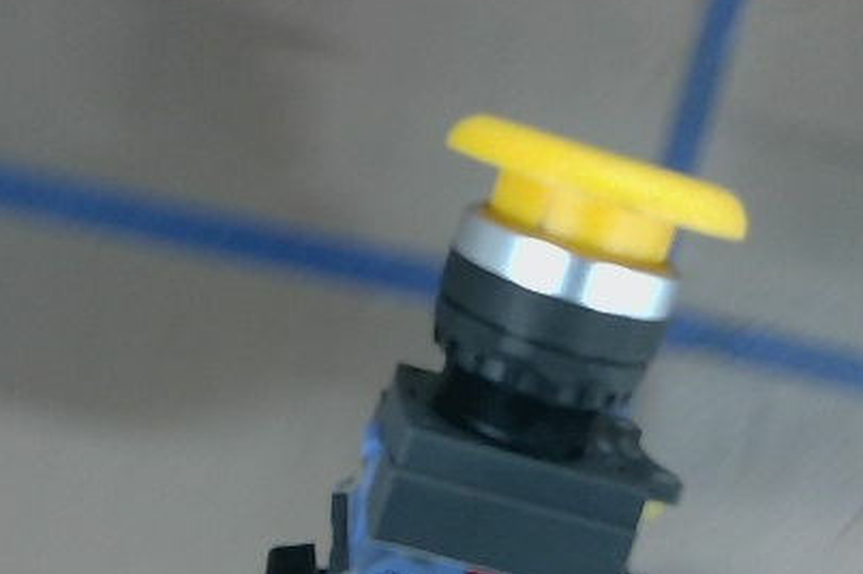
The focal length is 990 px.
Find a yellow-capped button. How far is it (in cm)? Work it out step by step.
Pixel: (602, 202)
Edge pixels: (578, 246), (608, 150)
Size in pixels = sqrt((608 - 578)^2 + (246 - 150)^2) = 101 px
Physical size ≈ 1.2 cm
Depth = focal length * physical size / size in pixels = 990 * 1.2 / 101 = 11.8 cm
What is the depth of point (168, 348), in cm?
24.3
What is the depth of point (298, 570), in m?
0.141
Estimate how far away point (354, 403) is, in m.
0.250
